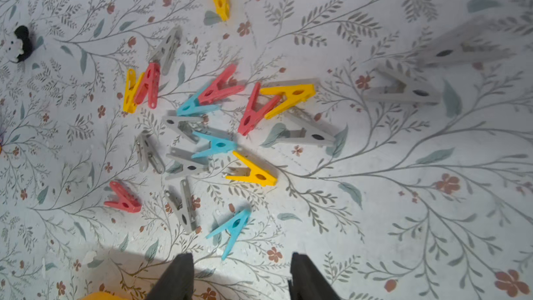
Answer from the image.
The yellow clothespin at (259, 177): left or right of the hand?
Right.
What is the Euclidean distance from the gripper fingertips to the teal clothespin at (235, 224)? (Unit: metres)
0.145 m.
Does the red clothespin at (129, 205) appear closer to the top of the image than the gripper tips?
Yep.
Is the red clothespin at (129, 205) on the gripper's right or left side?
Left.
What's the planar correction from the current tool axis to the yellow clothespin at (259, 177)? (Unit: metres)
Right by 0.018 m, down by 0.044 m.
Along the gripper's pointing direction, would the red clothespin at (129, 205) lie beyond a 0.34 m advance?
Nope.
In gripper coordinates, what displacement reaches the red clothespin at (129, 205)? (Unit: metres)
Left by 0.144 m, down by 0.103 m, forward by 0.155 m.
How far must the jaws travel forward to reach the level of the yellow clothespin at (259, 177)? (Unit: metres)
0.128 m.
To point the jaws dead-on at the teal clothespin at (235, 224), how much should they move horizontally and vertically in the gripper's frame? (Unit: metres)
Left by 0.007 m, down by 0.091 m.
